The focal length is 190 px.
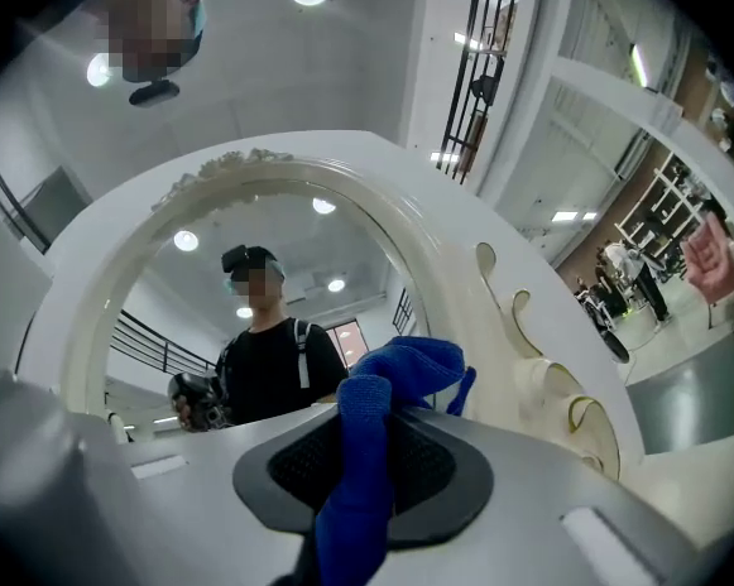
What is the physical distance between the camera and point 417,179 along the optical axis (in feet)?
1.265

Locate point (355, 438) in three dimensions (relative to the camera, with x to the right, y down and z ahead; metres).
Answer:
(-0.005, 0.069, 0.076)

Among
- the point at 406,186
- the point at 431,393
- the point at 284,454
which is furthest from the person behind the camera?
the point at 406,186

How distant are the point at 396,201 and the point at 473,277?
13.1 centimetres

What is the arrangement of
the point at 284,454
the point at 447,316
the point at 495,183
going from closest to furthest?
the point at 284,454 < the point at 447,316 < the point at 495,183

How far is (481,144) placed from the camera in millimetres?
1750

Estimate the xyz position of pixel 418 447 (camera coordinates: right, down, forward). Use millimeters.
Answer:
(21, 62, 62)

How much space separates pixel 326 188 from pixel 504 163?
2.509 metres

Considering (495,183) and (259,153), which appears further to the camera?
(495,183)

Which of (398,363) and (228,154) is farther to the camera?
(228,154)

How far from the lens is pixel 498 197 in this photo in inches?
76.19

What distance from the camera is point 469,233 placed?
0.881 ft

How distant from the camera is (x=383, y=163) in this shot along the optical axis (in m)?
0.437

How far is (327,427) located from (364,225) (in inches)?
9.63

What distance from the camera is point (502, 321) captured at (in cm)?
13.5

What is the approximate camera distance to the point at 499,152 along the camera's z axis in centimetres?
166.8

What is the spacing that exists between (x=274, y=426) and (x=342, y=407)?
3.3 cm

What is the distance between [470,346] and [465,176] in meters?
3.276

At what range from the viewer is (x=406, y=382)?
0.312ft

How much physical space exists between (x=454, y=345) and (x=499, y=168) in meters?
2.668

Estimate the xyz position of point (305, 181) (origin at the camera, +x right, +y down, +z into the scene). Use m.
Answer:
(-0.109, -0.201, 0.309)

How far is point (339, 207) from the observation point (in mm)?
291
